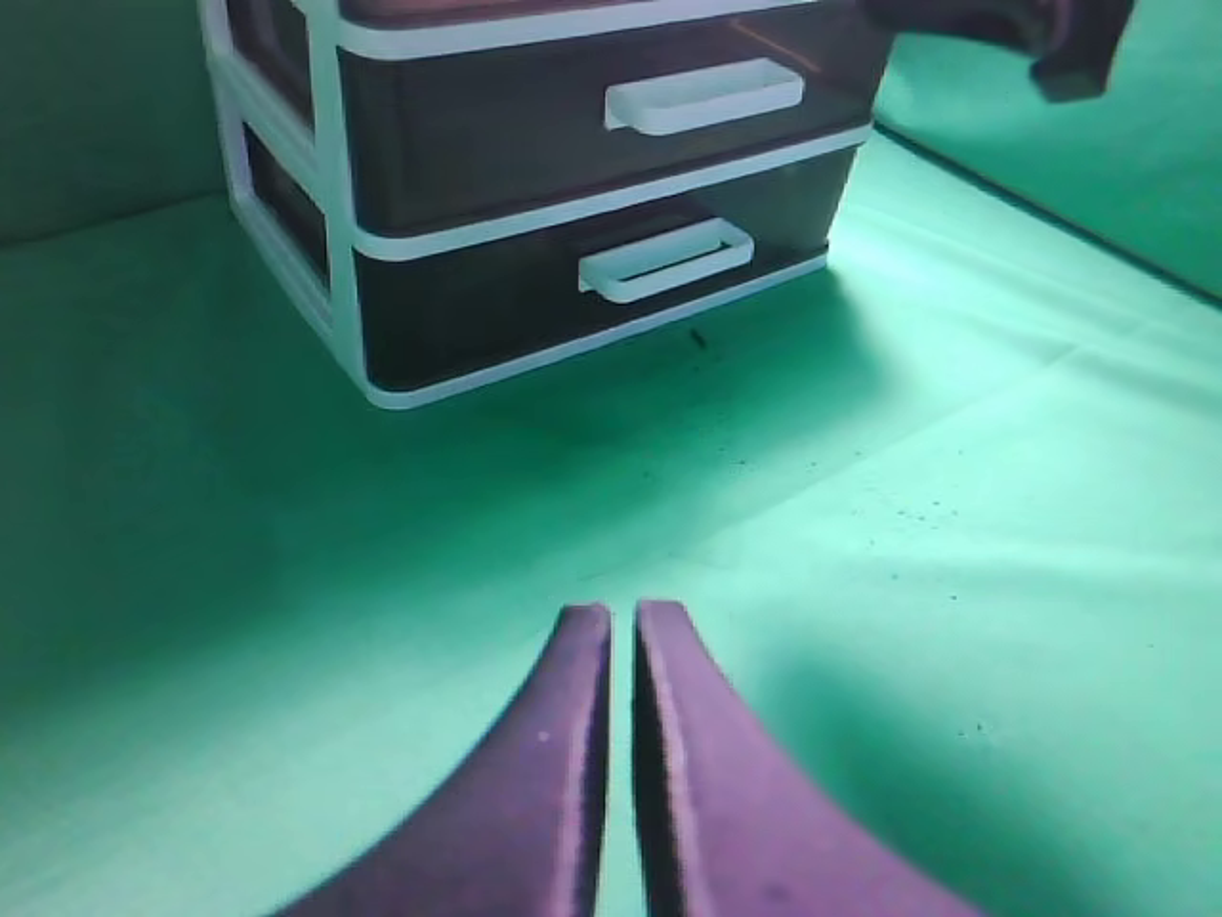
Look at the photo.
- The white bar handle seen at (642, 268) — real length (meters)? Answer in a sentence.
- Measured end to end, the white bar handle seen at (642, 268) is approximately 0.103 m.
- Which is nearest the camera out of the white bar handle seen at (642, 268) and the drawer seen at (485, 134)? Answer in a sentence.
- Of the white bar handle seen at (642, 268) and the drawer seen at (485, 134), the shallower in depth is the drawer.
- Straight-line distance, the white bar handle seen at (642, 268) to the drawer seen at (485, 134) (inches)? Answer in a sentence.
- The Euclidean distance from the white bar handle seen at (642, 268) to the drawer seen at (485, 134) measures 4.9 in.
